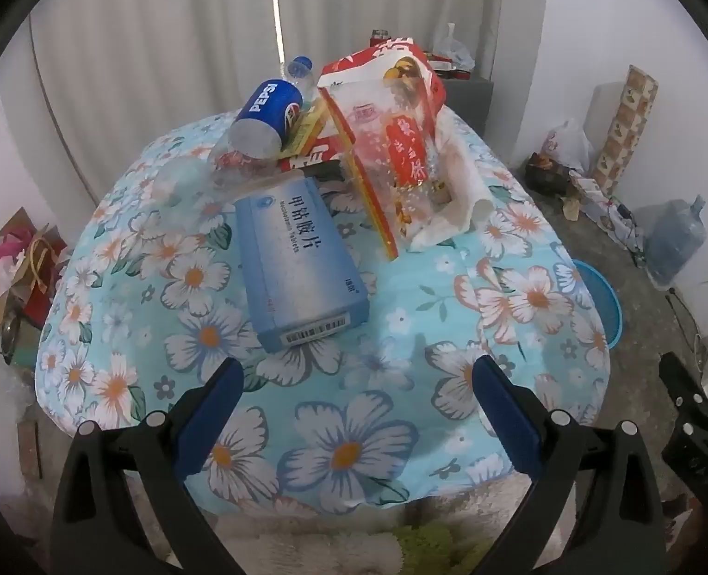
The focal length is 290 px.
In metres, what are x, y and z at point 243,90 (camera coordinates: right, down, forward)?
(-0.439, -0.771, 0.860)

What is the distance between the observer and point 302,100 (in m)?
0.279

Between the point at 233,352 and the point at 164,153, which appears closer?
the point at 233,352

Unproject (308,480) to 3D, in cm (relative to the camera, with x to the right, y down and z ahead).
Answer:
(-2.5, 10.4, 12.6)

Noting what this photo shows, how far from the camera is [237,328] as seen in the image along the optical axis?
186 mm

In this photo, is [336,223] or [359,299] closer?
[359,299]

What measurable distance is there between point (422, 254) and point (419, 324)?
6.2cm

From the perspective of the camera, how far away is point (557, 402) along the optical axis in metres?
0.152

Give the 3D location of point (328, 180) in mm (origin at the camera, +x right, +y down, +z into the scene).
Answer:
(-26, -109, 274)

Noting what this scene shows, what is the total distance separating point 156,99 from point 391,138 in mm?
1176

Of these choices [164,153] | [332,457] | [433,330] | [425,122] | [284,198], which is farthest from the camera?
[164,153]

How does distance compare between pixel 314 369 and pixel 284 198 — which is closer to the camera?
pixel 314 369

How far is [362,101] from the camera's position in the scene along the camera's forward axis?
0.750 ft

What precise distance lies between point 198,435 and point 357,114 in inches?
10.30

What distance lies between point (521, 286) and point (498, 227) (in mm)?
70

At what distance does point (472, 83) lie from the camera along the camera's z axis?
2.864 ft

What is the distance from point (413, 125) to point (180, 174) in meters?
0.309

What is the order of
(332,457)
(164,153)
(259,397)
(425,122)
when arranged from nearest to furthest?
(332,457), (259,397), (425,122), (164,153)

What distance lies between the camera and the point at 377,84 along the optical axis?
224 millimetres

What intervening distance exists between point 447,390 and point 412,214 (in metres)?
0.138

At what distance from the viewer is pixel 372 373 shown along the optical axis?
0.546 feet

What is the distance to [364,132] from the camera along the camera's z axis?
0.212 meters

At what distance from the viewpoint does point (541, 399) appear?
0.154 meters
